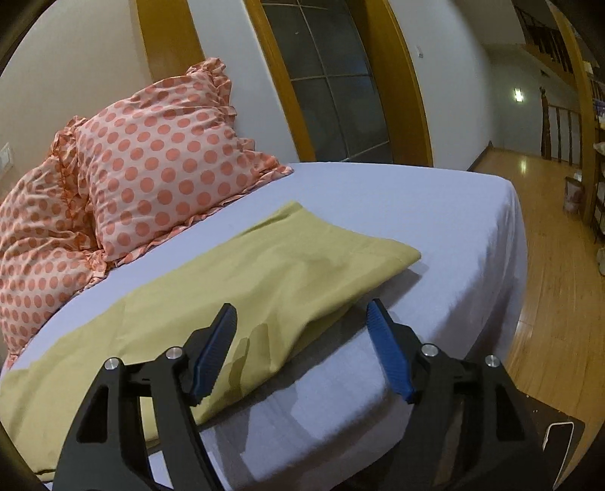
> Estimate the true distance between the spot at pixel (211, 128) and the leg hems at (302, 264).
16.1 in.
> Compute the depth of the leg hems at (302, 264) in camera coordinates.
6.3 in.
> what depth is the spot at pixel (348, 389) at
3.5 in.
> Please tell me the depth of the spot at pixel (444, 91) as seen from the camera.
50.0 in.
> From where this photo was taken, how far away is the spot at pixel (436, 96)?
47.7 in.
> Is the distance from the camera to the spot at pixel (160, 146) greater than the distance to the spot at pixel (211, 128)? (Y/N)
N.
